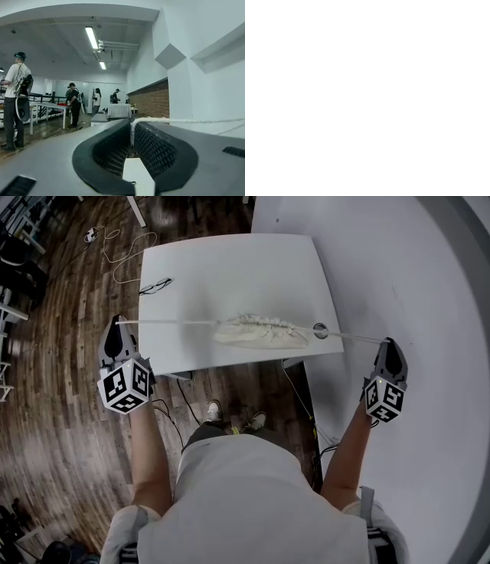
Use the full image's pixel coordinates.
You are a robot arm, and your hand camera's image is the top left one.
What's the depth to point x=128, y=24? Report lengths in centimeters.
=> 241.4 centimeters
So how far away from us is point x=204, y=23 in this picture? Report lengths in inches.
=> 19.8 inches
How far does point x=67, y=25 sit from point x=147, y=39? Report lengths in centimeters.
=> 301.0 centimeters
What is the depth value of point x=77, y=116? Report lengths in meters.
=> 4.188 meters
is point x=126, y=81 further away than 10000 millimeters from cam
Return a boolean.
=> False
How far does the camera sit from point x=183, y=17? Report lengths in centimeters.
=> 73.0 centimeters
